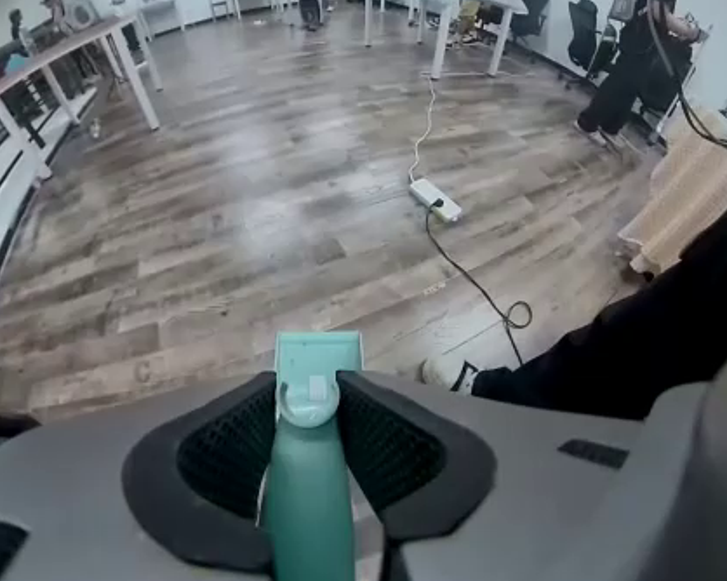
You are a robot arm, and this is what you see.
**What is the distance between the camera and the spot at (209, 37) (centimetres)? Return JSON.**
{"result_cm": 248.8}

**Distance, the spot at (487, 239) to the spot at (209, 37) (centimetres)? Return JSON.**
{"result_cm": 492.6}

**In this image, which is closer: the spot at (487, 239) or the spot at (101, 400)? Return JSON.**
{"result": "spot at (101, 400)"}

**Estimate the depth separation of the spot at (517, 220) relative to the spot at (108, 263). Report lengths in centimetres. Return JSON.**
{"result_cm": 32.3}

